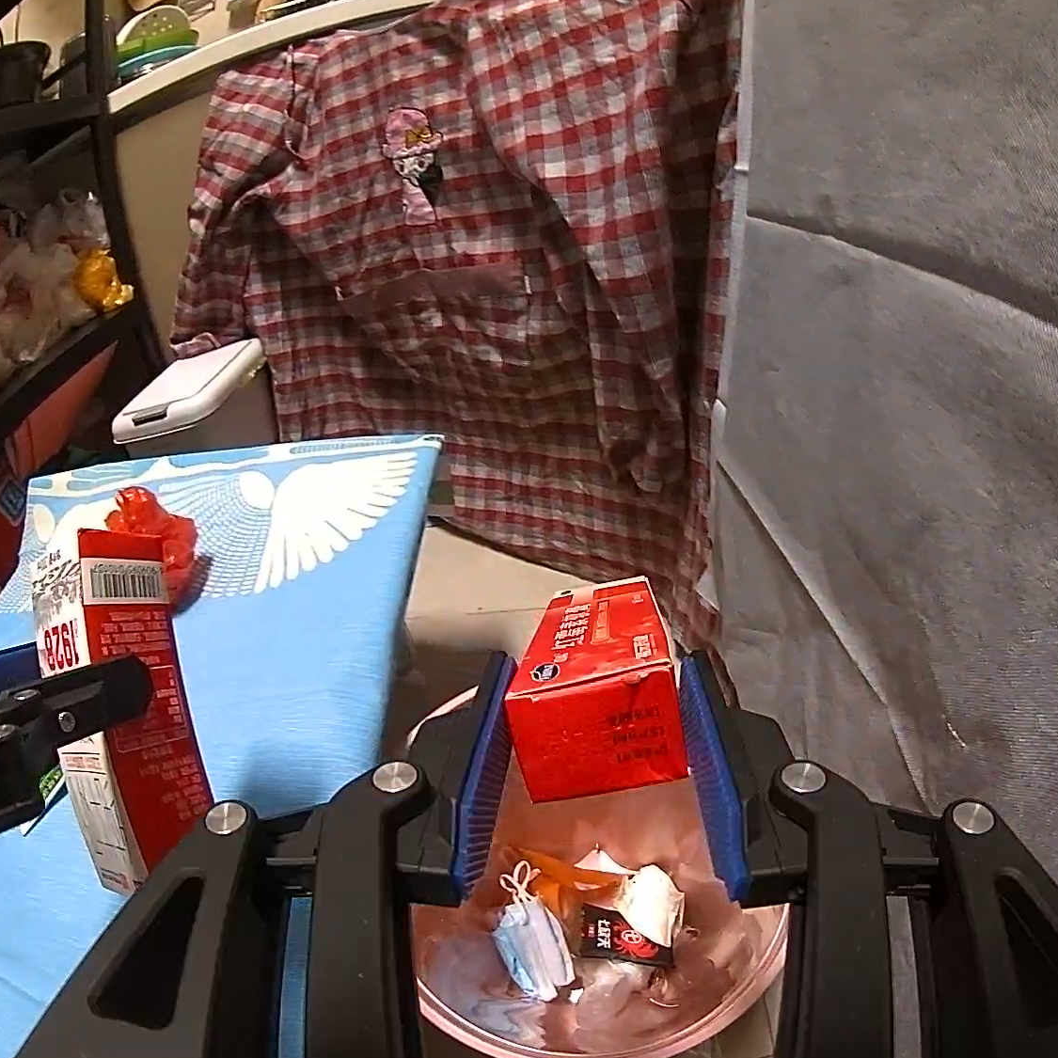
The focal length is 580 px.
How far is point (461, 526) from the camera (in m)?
0.887
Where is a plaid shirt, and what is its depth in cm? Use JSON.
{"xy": [465, 221], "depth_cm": 57.3}
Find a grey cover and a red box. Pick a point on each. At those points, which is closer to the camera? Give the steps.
Grey cover: pixel (1034, 420), depth ≈ 13.6 cm
Red box: pixel (590, 704), depth ≈ 10.2 cm
Comparison: 10.2 < 13.6
Answer: red box
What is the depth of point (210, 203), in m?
0.561
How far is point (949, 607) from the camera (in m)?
0.188
